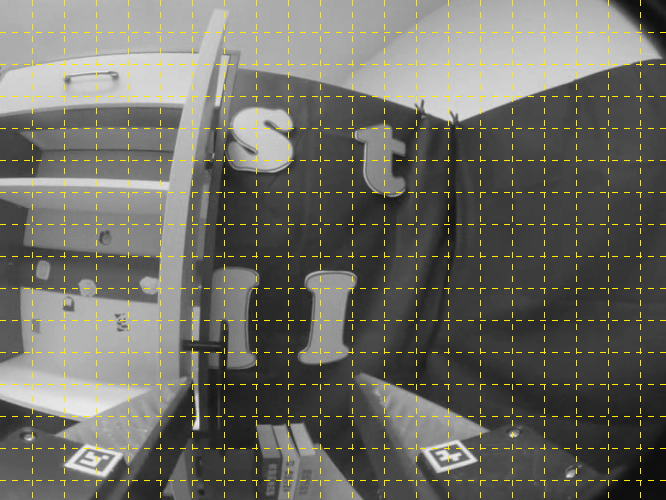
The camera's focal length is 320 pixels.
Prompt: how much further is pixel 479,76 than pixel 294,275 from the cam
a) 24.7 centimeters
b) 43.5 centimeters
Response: a

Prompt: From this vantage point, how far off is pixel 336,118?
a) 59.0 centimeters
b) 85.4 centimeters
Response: b

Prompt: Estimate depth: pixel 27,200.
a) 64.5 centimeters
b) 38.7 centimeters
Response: b

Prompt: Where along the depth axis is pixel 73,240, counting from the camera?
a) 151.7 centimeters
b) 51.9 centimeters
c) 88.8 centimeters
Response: b

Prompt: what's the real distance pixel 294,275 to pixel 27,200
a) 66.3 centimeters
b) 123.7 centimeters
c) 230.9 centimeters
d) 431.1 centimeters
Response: a

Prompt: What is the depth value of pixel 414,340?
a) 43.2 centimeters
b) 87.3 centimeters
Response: b

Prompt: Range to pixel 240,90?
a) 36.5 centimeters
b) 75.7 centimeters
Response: b

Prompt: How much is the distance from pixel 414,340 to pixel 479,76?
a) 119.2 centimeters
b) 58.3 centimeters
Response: a

